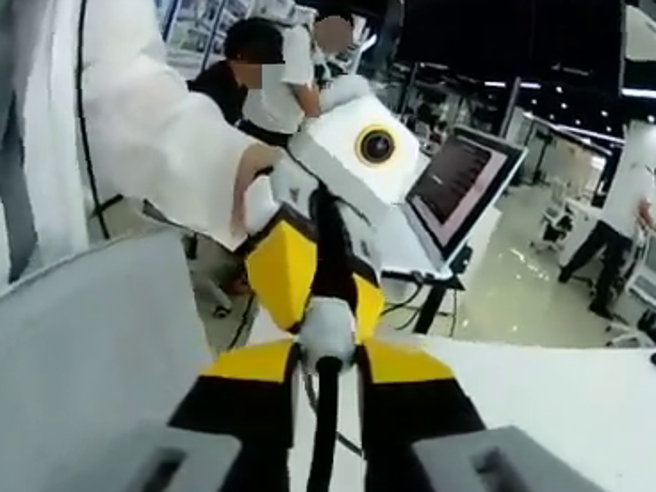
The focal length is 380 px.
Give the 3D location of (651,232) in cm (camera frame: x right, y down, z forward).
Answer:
(234.3, 4.1, 198.7)

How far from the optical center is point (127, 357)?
0.28 m

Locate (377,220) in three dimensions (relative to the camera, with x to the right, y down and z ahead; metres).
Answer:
(0.034, -0.018, 0.258)

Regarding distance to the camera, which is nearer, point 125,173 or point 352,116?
point 352,116

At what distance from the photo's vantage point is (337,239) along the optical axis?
0.21 m

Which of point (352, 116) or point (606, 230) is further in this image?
point (606, 230)

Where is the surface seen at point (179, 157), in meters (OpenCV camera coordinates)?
(-0.127, -0.071, 0.295)

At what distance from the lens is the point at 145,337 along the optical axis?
0.983ft

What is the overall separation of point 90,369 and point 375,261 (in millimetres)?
224

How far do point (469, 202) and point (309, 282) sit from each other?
52.1 cm

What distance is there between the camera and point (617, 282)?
2666 millimetres

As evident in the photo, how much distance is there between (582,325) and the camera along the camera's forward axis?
248.0 centimetres

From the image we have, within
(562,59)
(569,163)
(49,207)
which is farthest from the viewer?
(569,163)

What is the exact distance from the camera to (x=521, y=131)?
16.658ft

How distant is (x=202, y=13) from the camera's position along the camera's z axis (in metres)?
2.37

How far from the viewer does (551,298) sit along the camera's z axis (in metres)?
2.86

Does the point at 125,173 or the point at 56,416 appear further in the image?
the point at 125,173

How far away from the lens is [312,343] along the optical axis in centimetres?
12.3

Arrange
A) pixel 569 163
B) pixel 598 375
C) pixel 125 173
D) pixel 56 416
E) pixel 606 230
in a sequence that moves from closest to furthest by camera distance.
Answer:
pixel 56 416 < pixel 125 173 < pixel 598 375 < pixel 606 230 < pixel 569 163

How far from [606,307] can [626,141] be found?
11.126 ft

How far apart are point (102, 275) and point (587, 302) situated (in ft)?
12.35

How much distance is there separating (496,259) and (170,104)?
143.45 inches

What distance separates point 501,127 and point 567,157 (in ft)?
17.24
